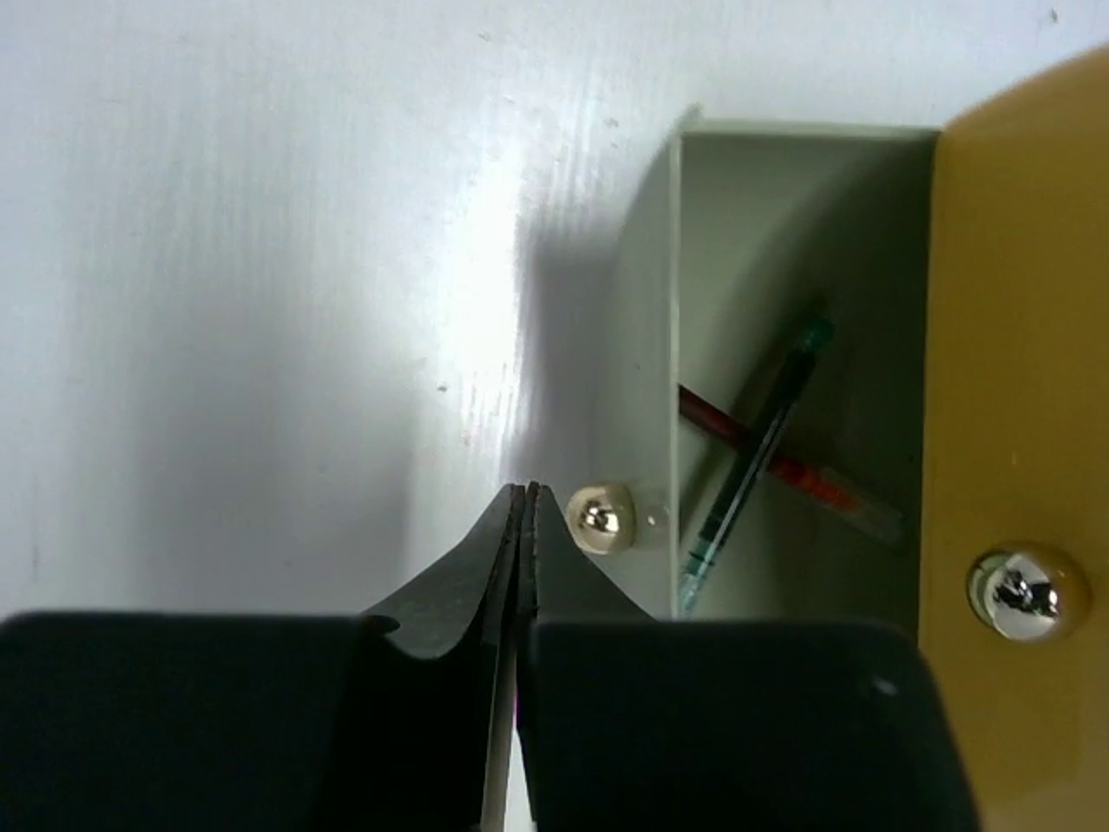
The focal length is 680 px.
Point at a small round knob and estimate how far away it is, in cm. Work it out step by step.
Location: (1026, 590)
Opposite edges: (1028, 543), (1028, 640)
Span in the image = 640 − 543 = 97 px
Actual span ≈ 2.1 cm
Distance = focal length × actual span / span in the image = 680 × 2.1 / 97 = 14.7 cm
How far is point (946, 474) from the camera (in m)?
0.175
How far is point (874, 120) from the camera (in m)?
0.271
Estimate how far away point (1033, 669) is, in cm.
15.8
